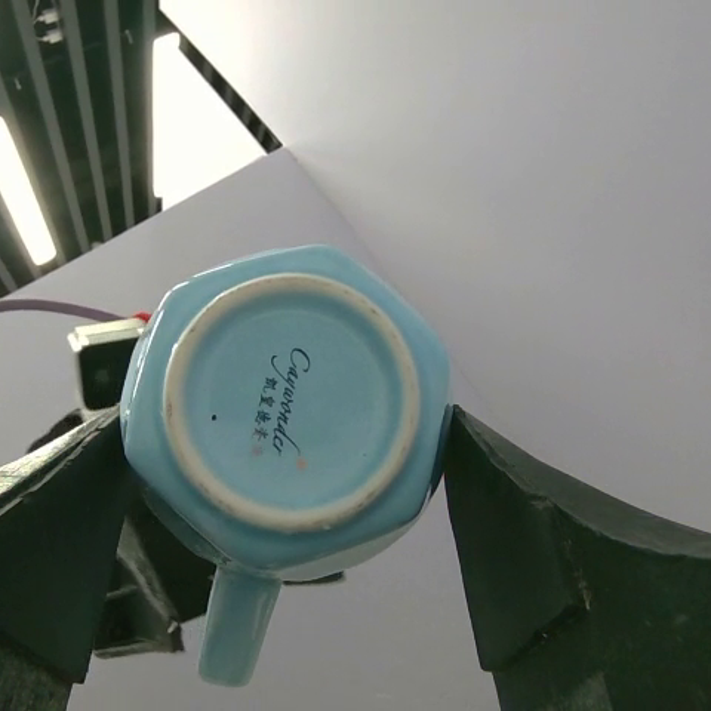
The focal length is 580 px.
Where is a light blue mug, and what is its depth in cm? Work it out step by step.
Position in the image: (285, 396)
Endpoints: (237, 261), (342, 568)
Size in pixels = √((342 - 237)² + (568 - 261)²) = 324 px
Real size ≈ 6.5 cm
Distance from the camera = focal length × real size / size in pixels = 580 × 6.5 / 324 = 11.6 cm
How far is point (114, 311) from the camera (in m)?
0.784
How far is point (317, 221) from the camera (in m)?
0.885
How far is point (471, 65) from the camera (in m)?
0.580
